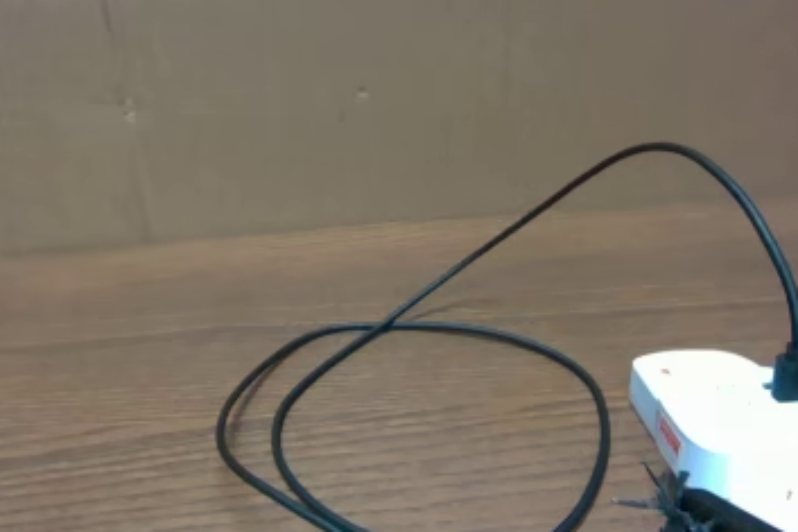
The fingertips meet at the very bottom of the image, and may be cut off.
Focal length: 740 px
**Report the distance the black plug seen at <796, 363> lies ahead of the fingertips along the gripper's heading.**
168 mm

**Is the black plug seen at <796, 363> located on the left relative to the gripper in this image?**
no

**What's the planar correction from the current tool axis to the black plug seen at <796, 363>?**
right by 187 mm / down by 84 mm

